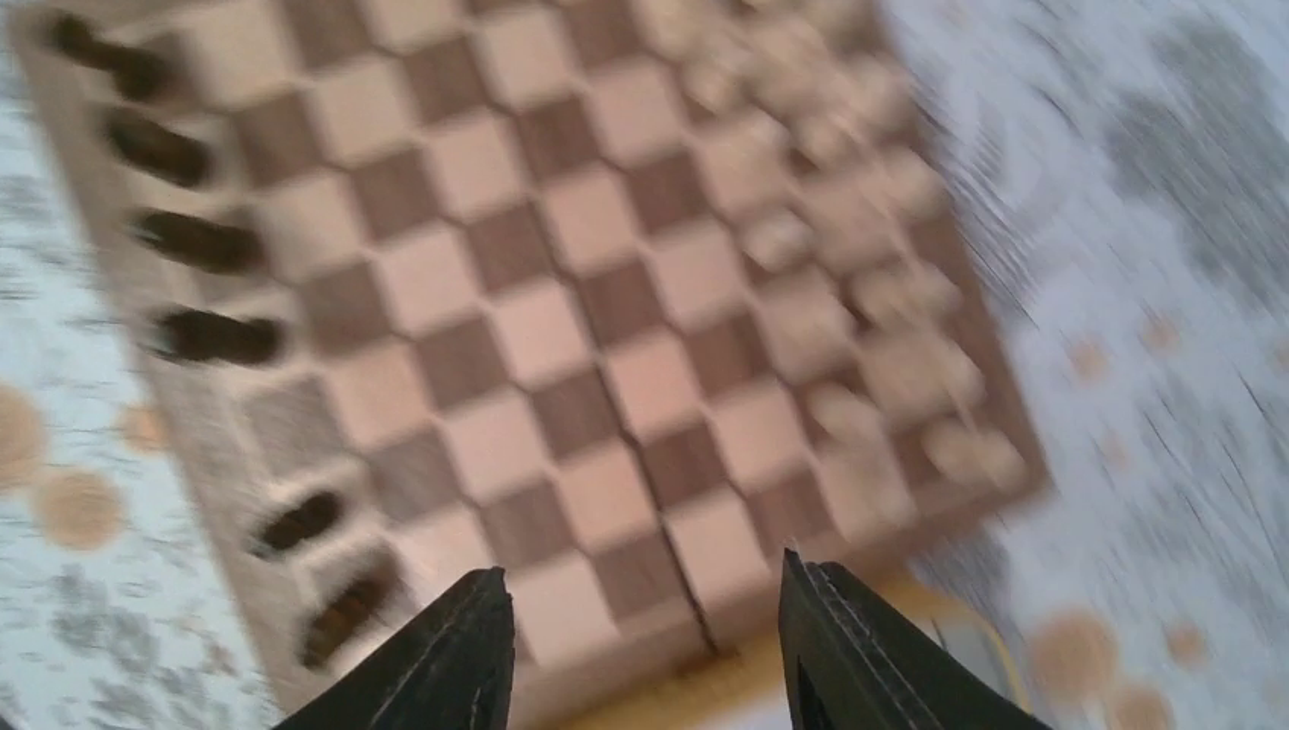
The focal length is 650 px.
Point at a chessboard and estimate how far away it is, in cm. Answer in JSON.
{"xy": [637, 371], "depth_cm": 23.0}
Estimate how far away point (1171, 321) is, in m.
0.277
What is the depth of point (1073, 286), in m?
0.273
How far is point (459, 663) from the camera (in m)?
0.072
